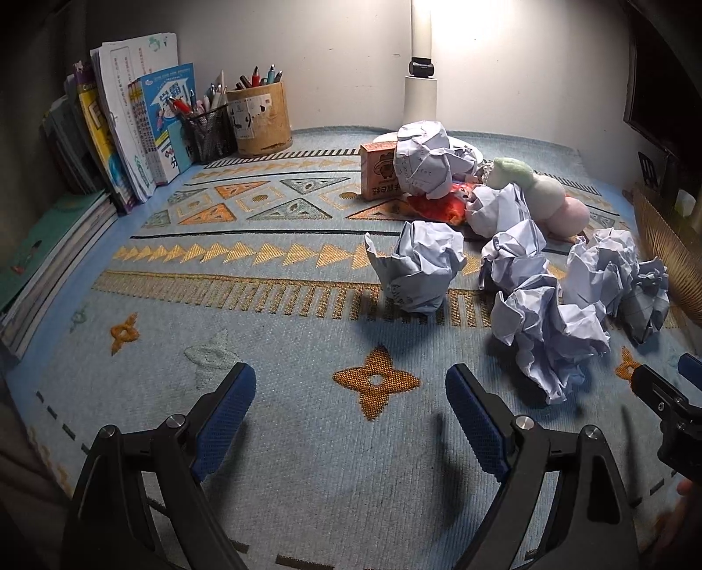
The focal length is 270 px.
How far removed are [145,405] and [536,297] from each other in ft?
0.784

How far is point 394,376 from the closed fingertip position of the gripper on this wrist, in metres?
0.029

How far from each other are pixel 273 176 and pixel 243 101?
148 millimetres

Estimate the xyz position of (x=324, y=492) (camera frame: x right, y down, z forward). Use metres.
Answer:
(-0.011, 0.093, 0.100)

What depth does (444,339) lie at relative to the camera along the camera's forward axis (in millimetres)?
151

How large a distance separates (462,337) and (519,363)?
0.040 metres

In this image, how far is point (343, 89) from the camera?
1.192ft

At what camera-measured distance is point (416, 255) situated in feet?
0.439

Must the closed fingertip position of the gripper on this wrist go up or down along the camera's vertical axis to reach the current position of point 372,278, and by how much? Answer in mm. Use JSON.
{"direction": "up", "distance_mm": 45}

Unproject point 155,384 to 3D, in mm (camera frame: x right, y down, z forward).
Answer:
(-127, 61, 137)

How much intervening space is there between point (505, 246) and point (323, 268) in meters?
0.127

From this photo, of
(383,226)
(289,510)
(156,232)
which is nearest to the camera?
(289,510)

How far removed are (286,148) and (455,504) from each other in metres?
0.483

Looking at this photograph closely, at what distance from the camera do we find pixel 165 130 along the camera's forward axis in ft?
1.054

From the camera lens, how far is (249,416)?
0.127 metres

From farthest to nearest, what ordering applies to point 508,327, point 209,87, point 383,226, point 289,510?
point 209,87 → point 383,226 → point 508,327 → point 289,510

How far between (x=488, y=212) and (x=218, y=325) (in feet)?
0.698

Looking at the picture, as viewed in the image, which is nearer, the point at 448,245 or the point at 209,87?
the point at 448,245

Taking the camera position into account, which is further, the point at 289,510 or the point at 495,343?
the point at 495,343

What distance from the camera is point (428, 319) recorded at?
0.529 ft

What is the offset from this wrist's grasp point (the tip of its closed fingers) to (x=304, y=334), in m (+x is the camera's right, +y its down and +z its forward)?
(-0.026, -0.009, 0.030)

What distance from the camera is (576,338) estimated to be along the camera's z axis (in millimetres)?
97

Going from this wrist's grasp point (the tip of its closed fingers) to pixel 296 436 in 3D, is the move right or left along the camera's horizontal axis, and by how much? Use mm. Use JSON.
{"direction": "left", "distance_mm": 25}

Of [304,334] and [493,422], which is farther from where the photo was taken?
[304,334]

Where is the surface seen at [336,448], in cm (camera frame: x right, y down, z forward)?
(-0.5, 7.6, 11.5)

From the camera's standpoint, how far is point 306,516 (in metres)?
0.092

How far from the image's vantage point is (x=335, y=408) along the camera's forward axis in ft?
0.424
